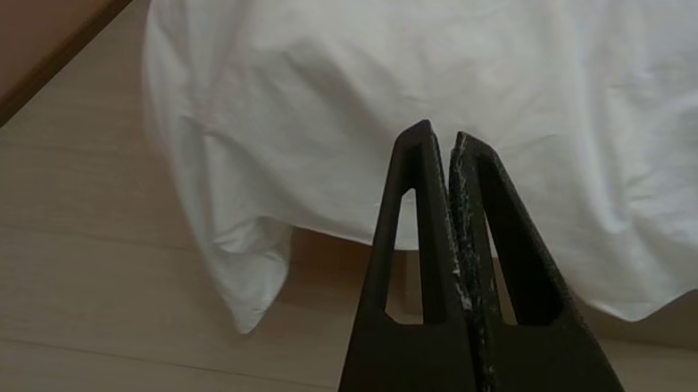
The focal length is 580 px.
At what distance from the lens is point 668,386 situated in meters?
0.743

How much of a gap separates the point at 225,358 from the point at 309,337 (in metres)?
0.116

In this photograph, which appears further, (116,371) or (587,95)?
(116,371)

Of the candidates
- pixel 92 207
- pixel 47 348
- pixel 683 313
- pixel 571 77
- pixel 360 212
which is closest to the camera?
pixel 571 77

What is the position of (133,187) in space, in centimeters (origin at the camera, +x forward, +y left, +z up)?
(107.8, 38.1, 1.6)

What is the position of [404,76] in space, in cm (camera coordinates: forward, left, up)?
(41.3, -4.1, 8.6)

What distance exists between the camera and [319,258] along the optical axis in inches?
36.56

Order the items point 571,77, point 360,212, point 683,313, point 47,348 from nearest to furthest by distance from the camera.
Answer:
point 571,77 < point 360,212 < point 683,313 < point 47,348

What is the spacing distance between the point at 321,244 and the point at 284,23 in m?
0.562

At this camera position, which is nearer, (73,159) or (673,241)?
(673,241)

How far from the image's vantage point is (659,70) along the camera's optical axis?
394 mm

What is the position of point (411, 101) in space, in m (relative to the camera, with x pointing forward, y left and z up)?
(0.418, -0.046, 0.069)

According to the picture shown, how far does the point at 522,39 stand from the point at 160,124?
0.355 meters

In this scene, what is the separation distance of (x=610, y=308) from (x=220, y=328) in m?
0.563

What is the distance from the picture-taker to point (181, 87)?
0.544m

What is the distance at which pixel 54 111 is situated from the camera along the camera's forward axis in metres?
1.244

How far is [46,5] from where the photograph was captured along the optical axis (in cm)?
130.7

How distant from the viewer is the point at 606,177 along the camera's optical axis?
40.9cm

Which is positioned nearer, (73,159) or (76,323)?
(76,323)

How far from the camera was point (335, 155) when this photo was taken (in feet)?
1.591

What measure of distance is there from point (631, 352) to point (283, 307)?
500mm

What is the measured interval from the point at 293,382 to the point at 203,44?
1.577 ft

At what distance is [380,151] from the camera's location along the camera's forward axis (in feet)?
1.510
